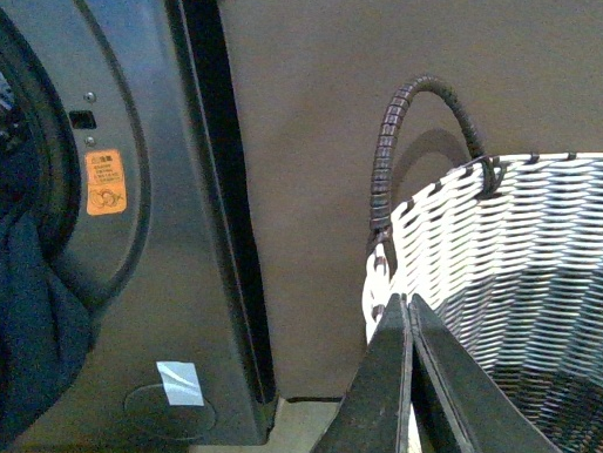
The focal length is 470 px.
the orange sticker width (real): 3 centimetres.
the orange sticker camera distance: 41 centimetres.
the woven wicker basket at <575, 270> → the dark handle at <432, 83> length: 26 centimetres.
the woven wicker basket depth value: 46 centimetres.
